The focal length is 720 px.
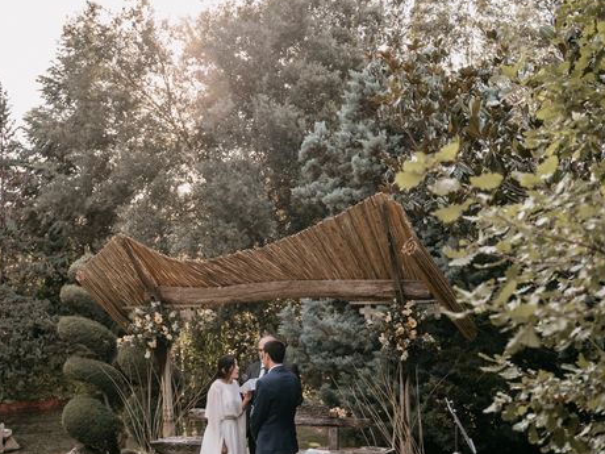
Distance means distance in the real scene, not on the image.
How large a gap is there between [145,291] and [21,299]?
9373mm

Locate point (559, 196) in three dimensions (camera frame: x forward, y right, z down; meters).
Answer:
(2.04, 0.71, -0.08)

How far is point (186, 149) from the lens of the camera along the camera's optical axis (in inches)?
637

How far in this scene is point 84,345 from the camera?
1144 centimetres

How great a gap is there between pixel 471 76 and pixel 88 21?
42.2 ft

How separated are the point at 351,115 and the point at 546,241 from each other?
350 inches

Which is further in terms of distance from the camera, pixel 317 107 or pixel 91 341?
pixel 317 107

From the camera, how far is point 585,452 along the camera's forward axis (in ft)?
7.47

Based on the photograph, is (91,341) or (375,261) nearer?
(375,261)

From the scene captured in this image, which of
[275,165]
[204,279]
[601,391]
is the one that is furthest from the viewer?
[275,165]

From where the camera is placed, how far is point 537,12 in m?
16.9

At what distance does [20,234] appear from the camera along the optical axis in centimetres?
1761

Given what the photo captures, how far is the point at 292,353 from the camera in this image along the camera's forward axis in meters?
10.3

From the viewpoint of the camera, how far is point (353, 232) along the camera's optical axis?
259 inches

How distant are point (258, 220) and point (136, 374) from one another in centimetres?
416

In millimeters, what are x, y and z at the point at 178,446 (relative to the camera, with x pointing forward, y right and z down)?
(7901, -1395, 2468)

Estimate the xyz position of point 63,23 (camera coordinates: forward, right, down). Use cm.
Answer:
(1792, -600, -512)

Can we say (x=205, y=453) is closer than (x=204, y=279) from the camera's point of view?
Yes

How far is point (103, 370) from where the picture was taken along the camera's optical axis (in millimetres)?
10765

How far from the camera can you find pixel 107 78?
16560 millimetres

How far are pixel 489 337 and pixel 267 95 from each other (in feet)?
26.6

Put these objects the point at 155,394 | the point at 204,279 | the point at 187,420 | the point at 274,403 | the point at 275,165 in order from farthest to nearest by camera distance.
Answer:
the point at 275,165 → the point at 155,394 → the point at 187,420 → the point at 204,279 → the point at 274,403

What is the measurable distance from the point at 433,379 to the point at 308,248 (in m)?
2.79
